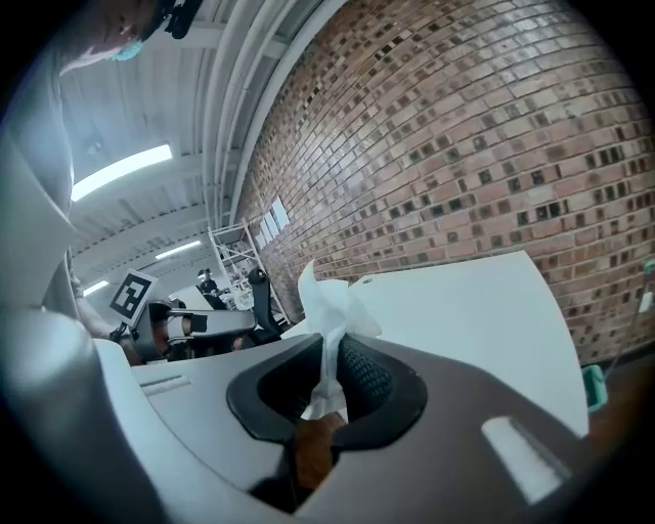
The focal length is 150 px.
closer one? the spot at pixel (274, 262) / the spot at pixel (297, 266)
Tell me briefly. It looks like the spot at pixel (297, 266) is nearer.
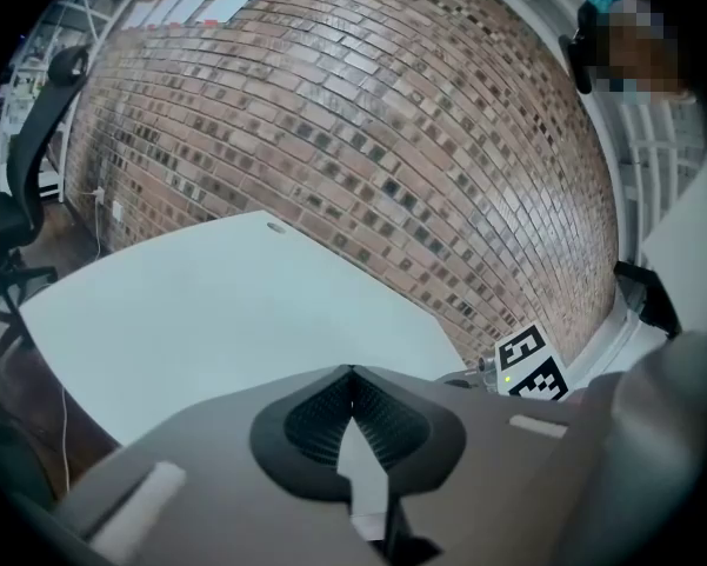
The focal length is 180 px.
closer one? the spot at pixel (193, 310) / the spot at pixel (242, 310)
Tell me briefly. It looks like the spot at pixel (193, 310) is nearer.
